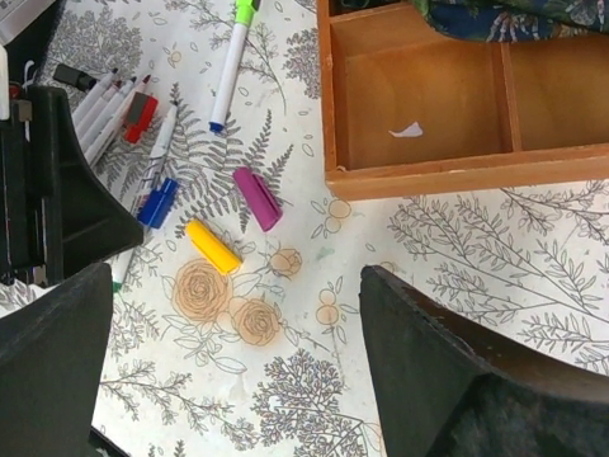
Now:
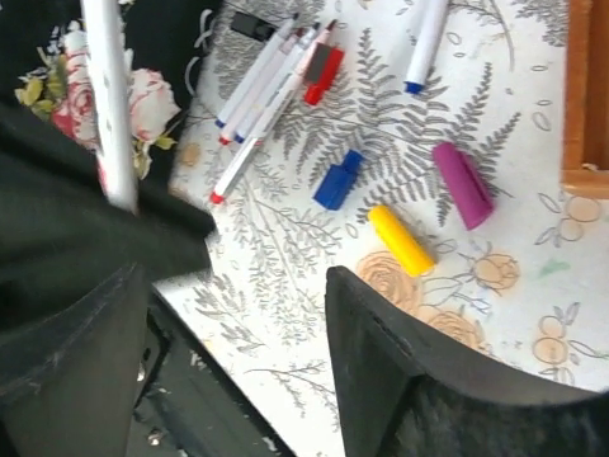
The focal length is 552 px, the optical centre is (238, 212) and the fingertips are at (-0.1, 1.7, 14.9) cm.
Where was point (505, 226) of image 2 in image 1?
[289, 227]
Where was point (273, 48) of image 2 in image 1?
[95, 96]
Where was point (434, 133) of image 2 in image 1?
[233, 162]
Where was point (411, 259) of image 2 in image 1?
[223, 261]
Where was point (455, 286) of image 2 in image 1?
[257, 278]
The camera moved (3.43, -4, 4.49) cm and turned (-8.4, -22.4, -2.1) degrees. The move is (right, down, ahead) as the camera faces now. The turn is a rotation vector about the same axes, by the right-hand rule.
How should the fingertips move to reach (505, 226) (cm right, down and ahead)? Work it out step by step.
Same point in image 1: (289, 227)
Lens distortion: small
Corrected for the turn = (289, 227) rotated by (8.4, 22.4, 2.1) degrees = (530, 148)
Shift in y = 148 - 226 = -78 px
Pixels from centre = 148 - 212 = -64 px
Depth = (focal length × move down - pixels from centre × move ahead) / shift = (552 × (-4) - (-64) × 4.49) / (-78) = (-2208 - (-287.36)) / (-78) = -1920.64 / (-78) = 24.6 cm
Right of the camera = (x - centre x) × depth / focal length = (505 - 238) × 24.6 / 552 = 11.9 cm
Down from the camera = (y - centre y) × depth / focal length = (226 - 212) × 24.6 / 552 = 0.6 cm
From the fingertips = (right, down, depth) - fingertips = (11.9, 0.6, 24.6) - (-0.1, 1.7, 14.9) = (12.0, -1.1, 9.7) cm
Would closing now pinch that exact spot? no
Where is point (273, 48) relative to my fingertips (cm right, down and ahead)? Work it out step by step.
Same point in image 1: (95, 96)
Lens distortion: small
Corrected for the turn = (95, 96) rotated by (8.4, 22.4, 2.1) degrees = (319, 10)
Shift in x = 319 - 273 = 46 px
Pixels from centre = 319 - 238 = 81 px
Depth = (focal length × move right - pixels from centre × move ahead) / shift = (552 × 3.43 - 81 × 4.49) / 46 = (1893.36 - 363.69) / 46 = 1529.67 / 46 = 33.3 cm
Right of the camera = (x - centre x) × depth / focal length = (273 - 238) × 33.3 / 552 = 2.1 cm
Down from the camera = (y - centre y) × depth / focal length = (48 - 212) × 33.3 / 552 = -9.9 cm
From the fingertips = (right, down, depth) - fingertips = (2.1, -9.9, 33.3) - (-0.1, 1.7, 14.9) = (2.2, -11.6, 18.4) cm
Would closing now pinch that exact spot? no
